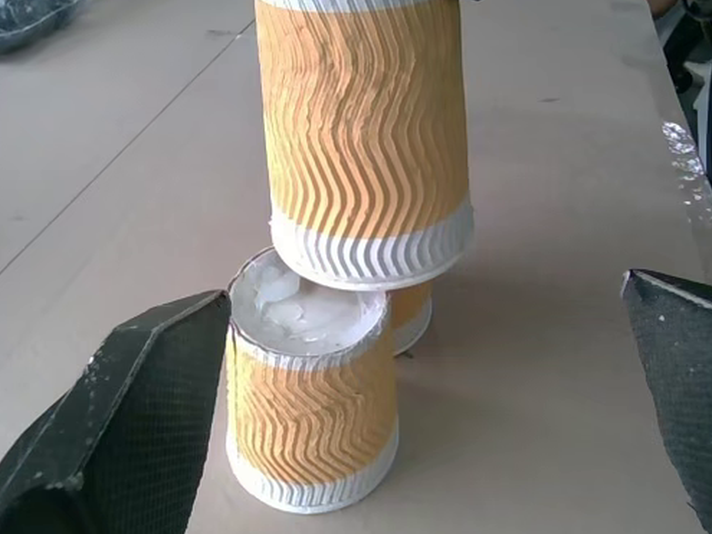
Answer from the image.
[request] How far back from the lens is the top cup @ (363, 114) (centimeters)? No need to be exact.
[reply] About 15 cm
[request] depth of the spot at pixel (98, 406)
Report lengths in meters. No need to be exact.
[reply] About 0.06 m
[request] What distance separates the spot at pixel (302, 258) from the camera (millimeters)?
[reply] About 174 mm
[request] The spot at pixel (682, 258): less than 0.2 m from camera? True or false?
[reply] False
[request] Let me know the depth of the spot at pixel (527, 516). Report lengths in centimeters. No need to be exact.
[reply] About 21 cm
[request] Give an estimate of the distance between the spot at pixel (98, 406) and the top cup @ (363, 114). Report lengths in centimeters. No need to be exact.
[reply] About 10 cm
